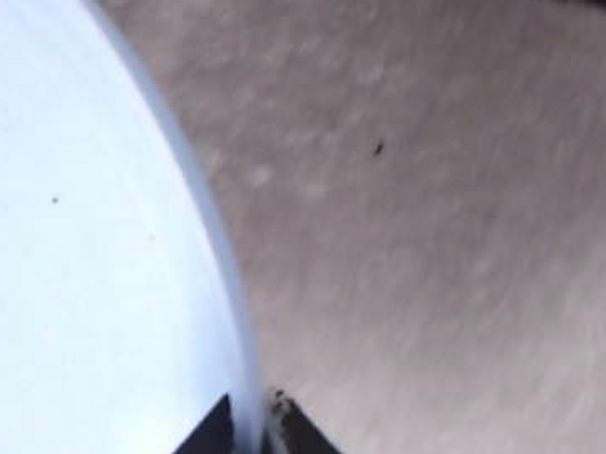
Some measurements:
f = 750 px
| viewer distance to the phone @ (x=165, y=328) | Not in this picture. |
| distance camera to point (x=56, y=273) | 15.4 centimeters. |
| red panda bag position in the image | Not in this picture. |
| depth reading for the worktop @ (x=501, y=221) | 33.5 centimeters. |
